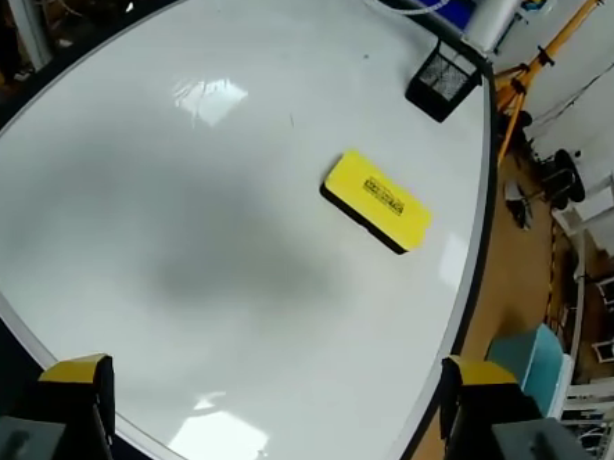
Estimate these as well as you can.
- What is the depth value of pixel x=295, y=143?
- 29.8 cm
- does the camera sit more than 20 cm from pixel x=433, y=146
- yes
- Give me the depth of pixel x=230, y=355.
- 20.8 cm
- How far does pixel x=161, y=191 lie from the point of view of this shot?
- 23.8 cm
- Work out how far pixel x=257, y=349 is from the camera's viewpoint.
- 21.6 cm
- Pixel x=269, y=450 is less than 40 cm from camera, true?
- yes
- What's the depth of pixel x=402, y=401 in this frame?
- 23.3 cm
